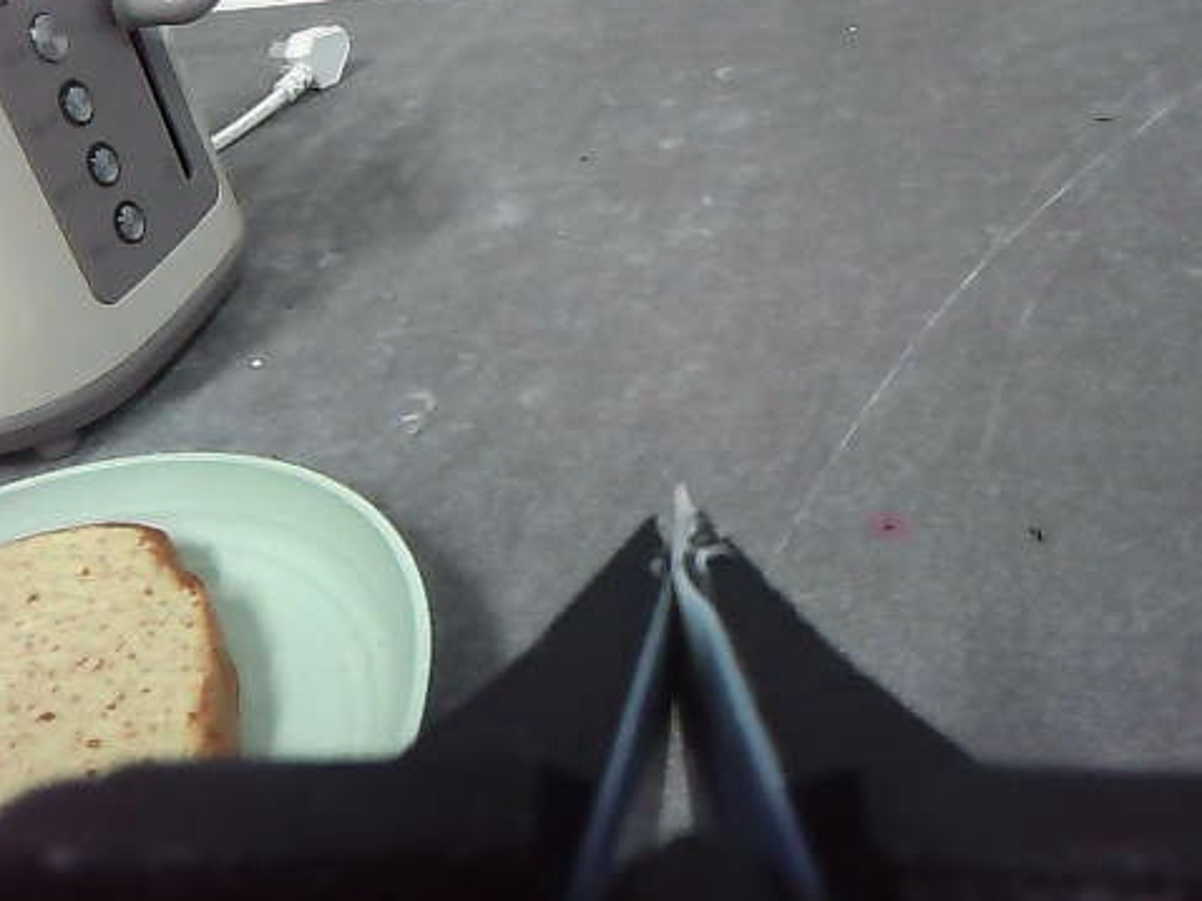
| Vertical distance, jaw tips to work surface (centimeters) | 12 |
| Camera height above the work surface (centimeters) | 21 |
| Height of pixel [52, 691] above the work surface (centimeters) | 2 |
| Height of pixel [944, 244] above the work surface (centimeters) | 0 |
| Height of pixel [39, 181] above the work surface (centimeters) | 9 |
